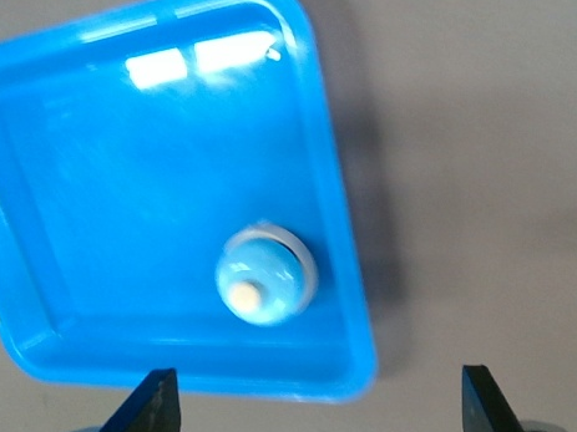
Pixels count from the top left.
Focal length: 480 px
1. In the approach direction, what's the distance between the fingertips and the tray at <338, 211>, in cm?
11.0
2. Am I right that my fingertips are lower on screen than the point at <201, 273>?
yes
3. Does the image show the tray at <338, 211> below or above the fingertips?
above
